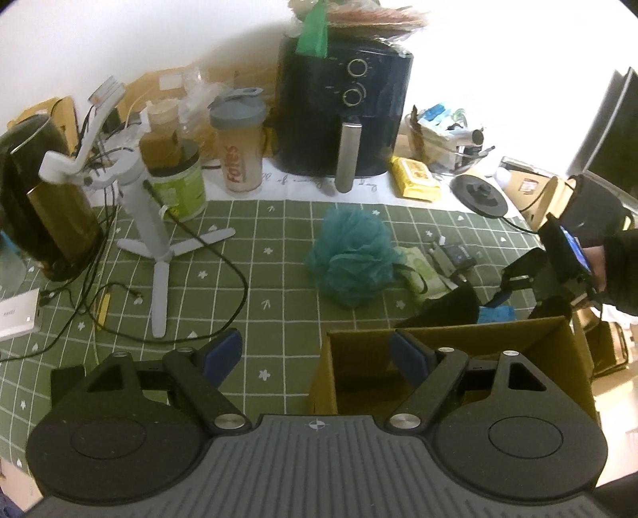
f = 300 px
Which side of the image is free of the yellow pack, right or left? left
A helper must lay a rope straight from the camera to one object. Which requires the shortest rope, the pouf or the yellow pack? the pouf
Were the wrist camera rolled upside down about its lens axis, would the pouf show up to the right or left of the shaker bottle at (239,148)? left
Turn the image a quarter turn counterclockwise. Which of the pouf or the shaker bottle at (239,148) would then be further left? the shaker bottle
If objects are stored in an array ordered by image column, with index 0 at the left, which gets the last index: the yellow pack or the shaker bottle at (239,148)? the yellow pack
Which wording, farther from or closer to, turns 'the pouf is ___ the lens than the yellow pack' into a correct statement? closer to
